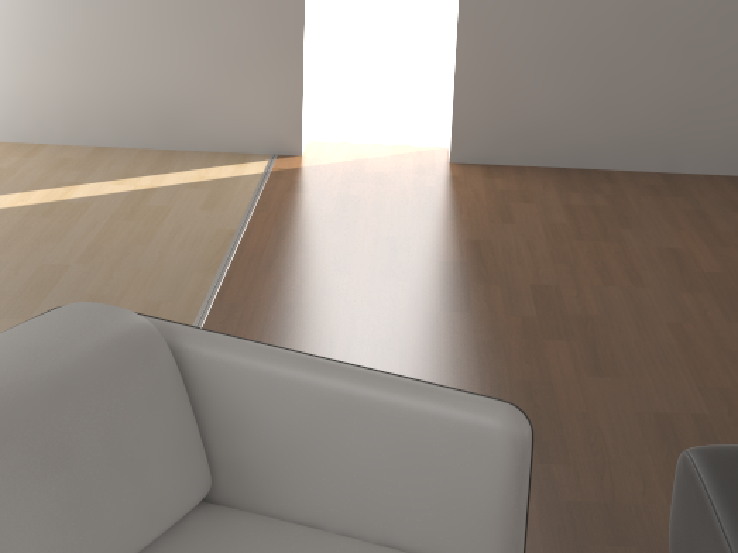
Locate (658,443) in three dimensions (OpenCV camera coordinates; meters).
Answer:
(0.77, 0.44, 3.30)

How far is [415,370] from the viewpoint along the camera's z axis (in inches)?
146

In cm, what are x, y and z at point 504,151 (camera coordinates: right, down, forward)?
(64, -59, 589)

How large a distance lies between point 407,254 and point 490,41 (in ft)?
4.97

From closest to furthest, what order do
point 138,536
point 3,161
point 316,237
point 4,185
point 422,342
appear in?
point 138,536 → point 422,342 → point 316,237 → point 4,185 → point 3,161

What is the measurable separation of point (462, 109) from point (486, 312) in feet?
6.28

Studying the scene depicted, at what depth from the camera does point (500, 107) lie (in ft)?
19.1

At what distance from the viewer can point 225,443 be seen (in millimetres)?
2246

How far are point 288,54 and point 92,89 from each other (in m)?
0.93

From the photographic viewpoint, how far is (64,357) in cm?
204

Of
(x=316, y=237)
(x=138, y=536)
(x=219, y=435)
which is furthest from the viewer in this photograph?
(x=316, y=237)

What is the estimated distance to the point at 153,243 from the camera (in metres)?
4.69

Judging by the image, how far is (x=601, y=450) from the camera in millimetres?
3261

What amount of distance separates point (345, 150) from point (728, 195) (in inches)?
72.2

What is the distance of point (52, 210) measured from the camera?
16.5 ft

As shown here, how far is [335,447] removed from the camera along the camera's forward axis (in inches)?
84.1

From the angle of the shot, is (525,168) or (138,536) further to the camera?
(525,168)

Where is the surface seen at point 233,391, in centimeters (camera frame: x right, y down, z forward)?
(-23, 20, 220)

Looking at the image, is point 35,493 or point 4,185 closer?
point 35,493

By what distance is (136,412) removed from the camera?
210 cm

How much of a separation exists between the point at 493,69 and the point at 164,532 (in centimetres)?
394

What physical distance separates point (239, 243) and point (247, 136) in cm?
131

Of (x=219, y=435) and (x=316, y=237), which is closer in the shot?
(x=219, y=435)
